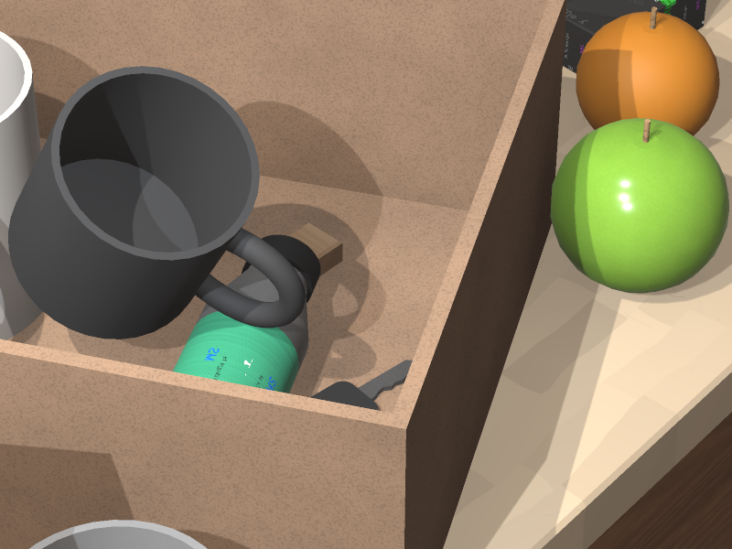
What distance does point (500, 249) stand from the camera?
92.1 centimetres

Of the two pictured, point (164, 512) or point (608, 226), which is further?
point (608, 226)

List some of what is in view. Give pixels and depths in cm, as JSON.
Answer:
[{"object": "mug", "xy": [148, 195], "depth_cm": 96.0}]

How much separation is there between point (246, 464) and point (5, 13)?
317 mm

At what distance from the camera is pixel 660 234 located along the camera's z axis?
3.204ft

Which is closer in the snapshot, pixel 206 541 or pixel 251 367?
pixel 206 541

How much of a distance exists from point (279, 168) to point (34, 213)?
0.20 meters

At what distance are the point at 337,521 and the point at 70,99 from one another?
18.5 cm

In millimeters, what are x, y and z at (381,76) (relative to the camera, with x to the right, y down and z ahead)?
(6, -83, 1023)

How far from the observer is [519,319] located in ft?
3.31

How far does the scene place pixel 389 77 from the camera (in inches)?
40.24

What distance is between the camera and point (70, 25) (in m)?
1.05

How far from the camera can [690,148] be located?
991 millimetres

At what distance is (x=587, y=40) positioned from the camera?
44.11 inches

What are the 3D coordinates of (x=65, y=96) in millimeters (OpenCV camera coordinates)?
(-133, -79, 1077)

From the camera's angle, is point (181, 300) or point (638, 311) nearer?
point (181, 300)

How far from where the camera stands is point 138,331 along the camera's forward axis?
932mm

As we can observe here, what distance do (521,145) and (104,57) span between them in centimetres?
22.0
